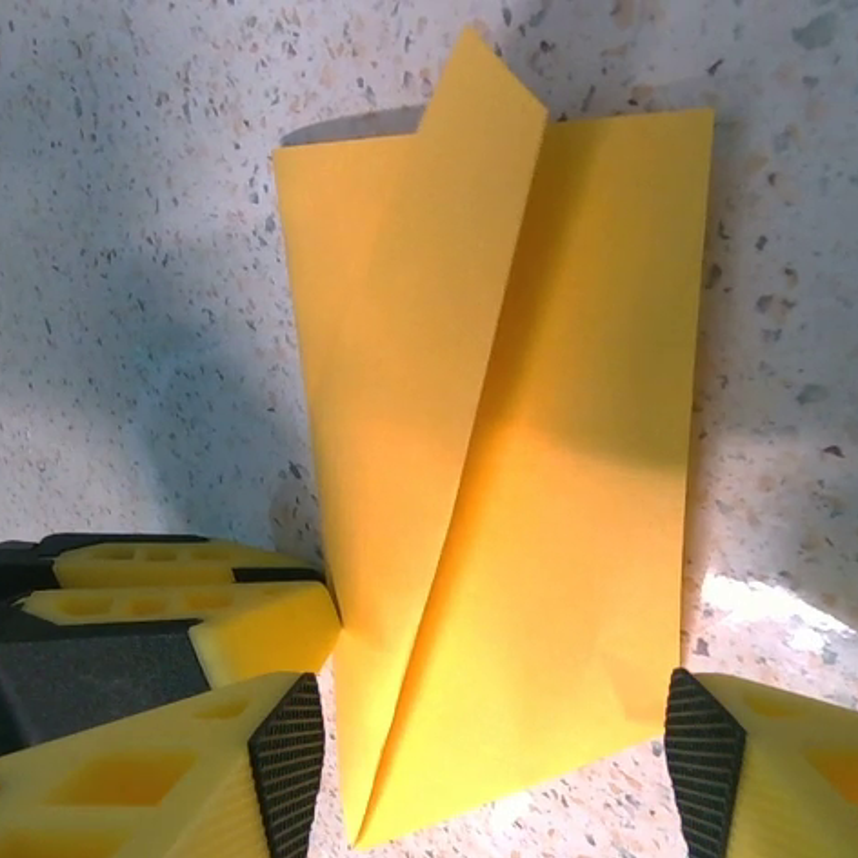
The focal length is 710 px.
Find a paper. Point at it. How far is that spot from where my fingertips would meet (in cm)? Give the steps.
Where the fingertips would meet: pixel (495, 708), depth ≈ 9.3 cm
Paper: pixel (495, 262), depth ≈ 11.2 cm
Ahead = object depth − fingertip depth = 11.2 − 9.3 = 1.9 cm
Right of the fingertips ≈ 0.0 cm
Down from the fingertips ≈ -6.3 cm
Straight-line distance = √(ahead² + right² + down²) = √(1.9² + 0.0² + (-6.3)²) = 6.6 cm
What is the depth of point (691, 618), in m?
0.116
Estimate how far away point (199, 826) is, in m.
0.058
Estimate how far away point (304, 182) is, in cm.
13.8
